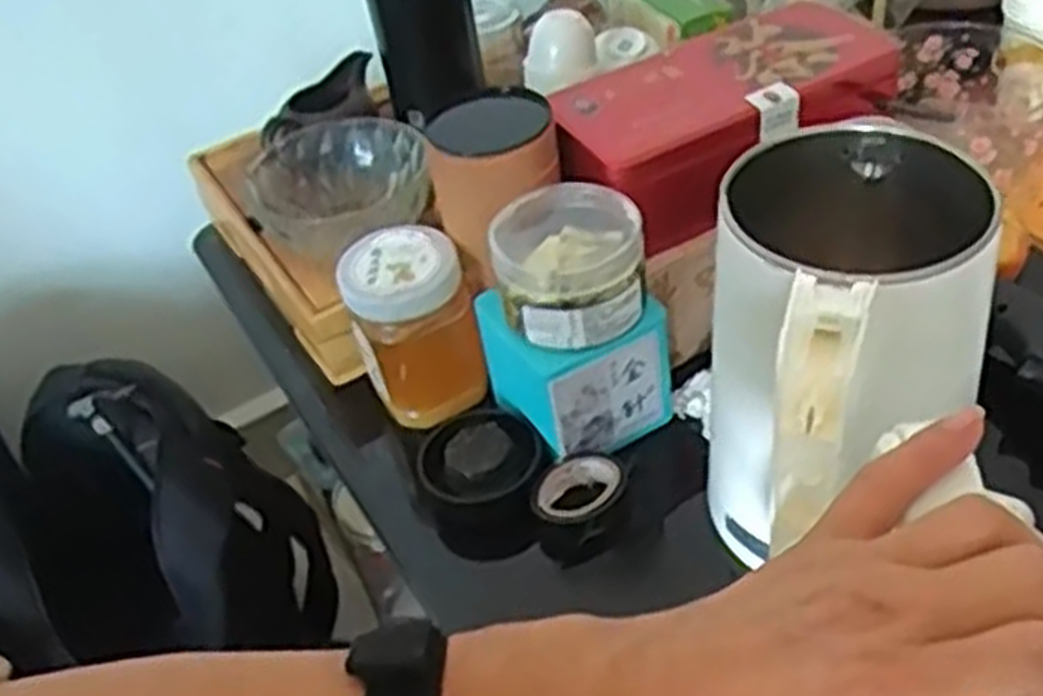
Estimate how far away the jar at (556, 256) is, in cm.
62.0
